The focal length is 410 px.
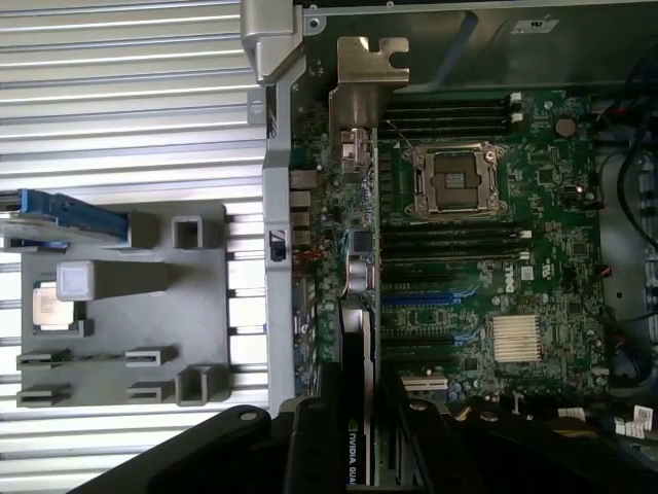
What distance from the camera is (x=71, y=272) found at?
286mm

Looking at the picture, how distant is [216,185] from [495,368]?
340 millimetres

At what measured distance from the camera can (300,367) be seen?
11.46 inches

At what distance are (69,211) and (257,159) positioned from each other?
0.187 metres

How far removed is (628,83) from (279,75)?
31.0 cm

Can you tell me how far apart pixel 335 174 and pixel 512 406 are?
0.931ft

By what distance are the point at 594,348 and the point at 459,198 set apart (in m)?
0.199

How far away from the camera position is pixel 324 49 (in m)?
0.316

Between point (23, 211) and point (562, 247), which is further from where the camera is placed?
point (562, 247)

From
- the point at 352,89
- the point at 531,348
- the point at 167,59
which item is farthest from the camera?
the point at 167,59

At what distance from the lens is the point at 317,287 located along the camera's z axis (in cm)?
40.3

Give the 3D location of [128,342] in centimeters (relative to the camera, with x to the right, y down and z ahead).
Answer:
(-21.0, 9.5, 42.1)

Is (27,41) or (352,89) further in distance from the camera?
(27,41)

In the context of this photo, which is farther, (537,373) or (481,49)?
(537,373)

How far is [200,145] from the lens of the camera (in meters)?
0.435

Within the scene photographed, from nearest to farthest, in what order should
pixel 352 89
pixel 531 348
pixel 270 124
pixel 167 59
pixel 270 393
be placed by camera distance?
pixel 352 89
pixel 270 393
pixel 270 124
pixel 531 348
pixel 167 59

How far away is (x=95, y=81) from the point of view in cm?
44.1

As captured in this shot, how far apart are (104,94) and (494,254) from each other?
0.446 meters

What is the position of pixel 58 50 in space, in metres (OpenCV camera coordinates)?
(-0.300, -0.221, 0.443)

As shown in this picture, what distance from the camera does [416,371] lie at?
396 mm

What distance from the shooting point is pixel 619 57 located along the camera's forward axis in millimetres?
349

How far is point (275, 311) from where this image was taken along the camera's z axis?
25.6 centimetres

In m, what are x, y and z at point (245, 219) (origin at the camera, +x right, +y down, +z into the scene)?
(-0.089, -0.033, 0.430)
